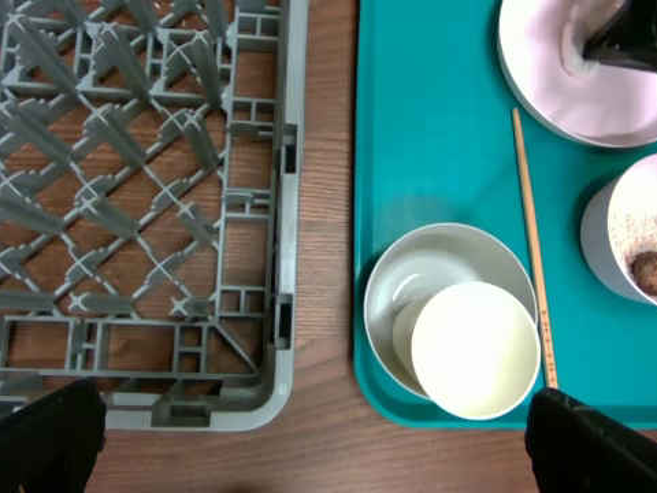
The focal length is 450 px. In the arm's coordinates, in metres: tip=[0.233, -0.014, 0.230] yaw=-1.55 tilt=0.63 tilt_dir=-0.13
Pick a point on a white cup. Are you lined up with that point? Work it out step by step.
White cup: at (475, 348)
Going straight down, the gripper lands at: (286, 355)
Gap right in the picture ≈ 0.107 m
Gap up in the picture ≈ 0.003 m
Picture right, in the arm's axes = (cos(yaw), sin(yaw)) = (cos(-1.55), sin(-1.55)) = (0.021, -1.000)
Picture up, in the arm's axes = (-sin(yaw), cos(yaw)) = (1.000, 0.021)
Move = gap right * picture right + gap up * picture up = 0.107 * (0.021, -1.000) + 0.003 * (1.000, 0.021) = (0.005, -0.107) m
New position = tip + move = (0.233, -0.014) + (0.005, -0.107) = (0.238, -0.121) m
Distance to move = sqrt(0.005^2 + (-0.107)^2) = 0.107 m
Lined up (within 0.02 m)? 0.107 >= 0.02, so no
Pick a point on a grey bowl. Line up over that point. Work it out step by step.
Grey bowl: at (427, 254)
Going straight down, the gripper lands at: (286, 355)
Gap right in the picture ≈ 0.106 m
Gap up in the picture ≈ 0.068 m
Picture right, in the arm's axes = (cos(yaw), sin(yaw)) = (cos(-1.55), sin(-1.55)) = (0.021, -1.000)
Picture up, in the arm's axes = (-sin(yaw), cos(yaw)) = (1.000, 0.021)
Move = gap right * picture right + gap up * picture up = 0.106 * (0.021, -1.000) + 0.068 * (1.000, 0.021) = (0.070, -0.105) m
New position = tip + move = (0.233, -0.014) + (0.070, -0.105) = (0.303, -0.119) m
Distance to move = sqrt(0.070^2 + (-0.105)^2) = 0.126 m
Lined up already (within 0.02 m)? 0.126 >= 0.02, so no
